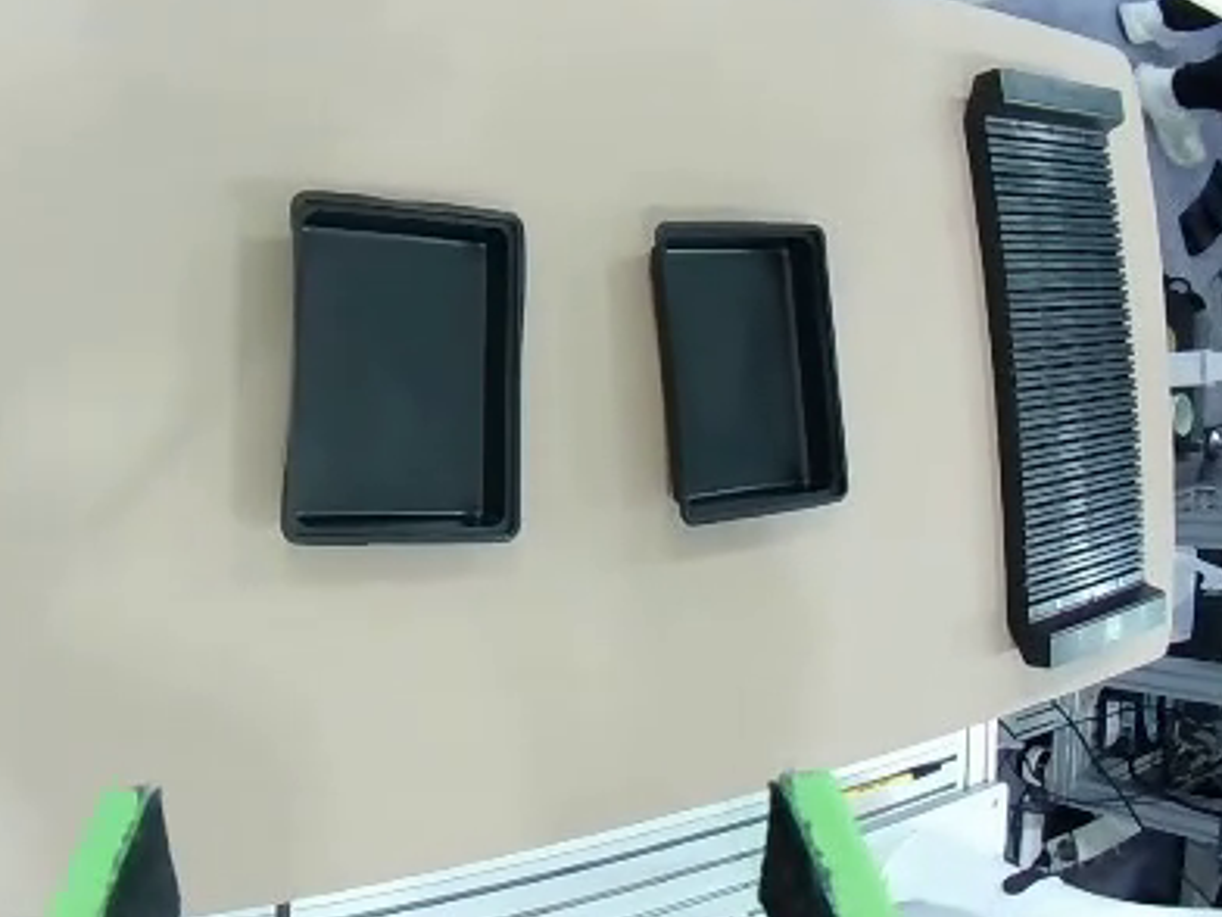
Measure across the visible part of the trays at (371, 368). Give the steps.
True span ≈ 13.1 cm
Edge pixels: (290, 367), (518, 371)
Span in pixels = sqrt((518 - 290)^2 + (371 - 367)^2) = 228 px
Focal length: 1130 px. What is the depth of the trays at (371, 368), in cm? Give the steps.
Depth = focal length * true span / span in pixels = 1130 * 13.1 / 228 = 64.9 cm
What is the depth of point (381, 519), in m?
0.636
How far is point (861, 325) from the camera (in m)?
0.779
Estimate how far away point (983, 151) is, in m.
0.814
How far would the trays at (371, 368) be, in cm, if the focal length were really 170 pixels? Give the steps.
Depth = focal length * true span / span in pixels = 170 * 13.1 / 228 = 9.8 cm
